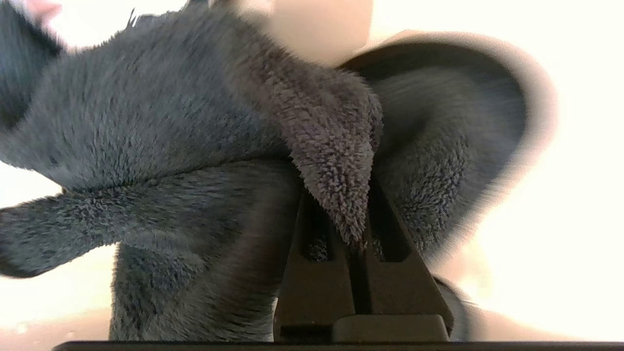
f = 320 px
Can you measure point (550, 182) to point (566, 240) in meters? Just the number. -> 0.033
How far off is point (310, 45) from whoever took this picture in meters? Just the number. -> 0.124
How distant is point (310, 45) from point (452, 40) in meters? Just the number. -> 0.055
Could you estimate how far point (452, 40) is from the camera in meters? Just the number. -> 0.121
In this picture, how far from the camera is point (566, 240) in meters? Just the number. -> 0.150
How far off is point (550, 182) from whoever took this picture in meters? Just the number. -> 0.140
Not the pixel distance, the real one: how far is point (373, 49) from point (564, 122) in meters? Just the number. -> 0.084
